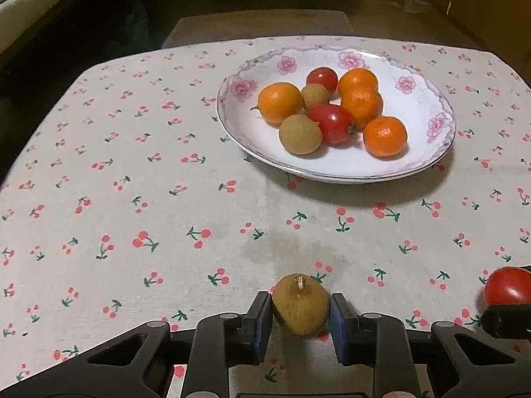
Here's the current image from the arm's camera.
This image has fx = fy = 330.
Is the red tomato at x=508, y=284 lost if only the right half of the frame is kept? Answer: no
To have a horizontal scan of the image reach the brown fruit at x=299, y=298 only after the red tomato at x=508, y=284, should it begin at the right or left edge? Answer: right
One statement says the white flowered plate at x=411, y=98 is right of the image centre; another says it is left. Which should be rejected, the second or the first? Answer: the second
